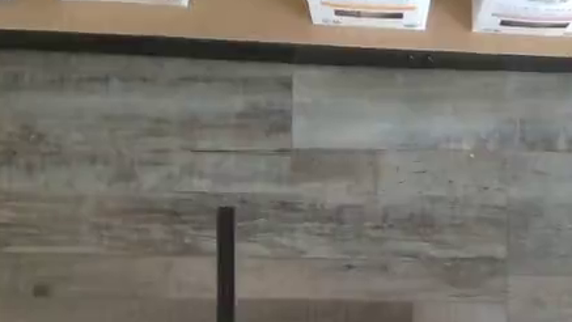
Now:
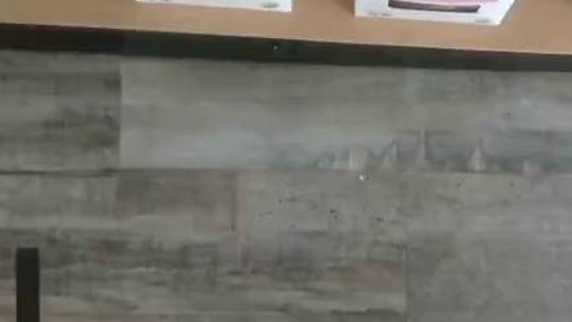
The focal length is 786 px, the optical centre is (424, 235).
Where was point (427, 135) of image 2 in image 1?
[522, 123]
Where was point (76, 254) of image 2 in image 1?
[261, 212]
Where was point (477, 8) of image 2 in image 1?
[566, 25]
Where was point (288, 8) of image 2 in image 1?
[422, 27]
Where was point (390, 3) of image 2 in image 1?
[501, 22]
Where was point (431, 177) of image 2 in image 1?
[525, 155]
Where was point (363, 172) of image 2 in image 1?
[473, 151]
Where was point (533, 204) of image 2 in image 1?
out of view
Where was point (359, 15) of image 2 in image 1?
[475, 31]
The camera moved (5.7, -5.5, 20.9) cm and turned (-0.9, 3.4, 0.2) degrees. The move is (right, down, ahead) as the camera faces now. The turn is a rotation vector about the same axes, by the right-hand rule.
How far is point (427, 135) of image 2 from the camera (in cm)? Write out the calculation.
Same point in image 1: (522, 123)
Lens distortion: small
With the camera's turn undone = (522, 123) rotated by (0.9, -3.4, -0.2) degrees = (475, 111)
Shift in x = 475 - 427 = 48 px
Pixels from centre = 475 - 424 = 51 px
Depth = (focal length · move right - pixels from centre · move ahead) / shift = (786 · 5.7 - 51 · 20.9) / 48 = (4480.2 - 1065.9) / 48 = 3414.3 / 48 = 71.1 cm
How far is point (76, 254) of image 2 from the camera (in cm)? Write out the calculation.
Same point in image 1: (261, 212)
Lens distortion: small
With the camera's turn undone = (261, 212) rotated by (0.9, -3.4, -0.2) degrees = (211, 200)
Shift in x = 211 - 76 = 135 px
Pixels from centre = 211 - 424 = -213 px
Depth = (focal length · move right - pixels from centre · move ahead) / shift = (786 · 5.7 - (-213) · 20.9) / 135 = (4480.2 - (-4451.7)) / 135 = 8931.9 / 135 = 66.2 cm
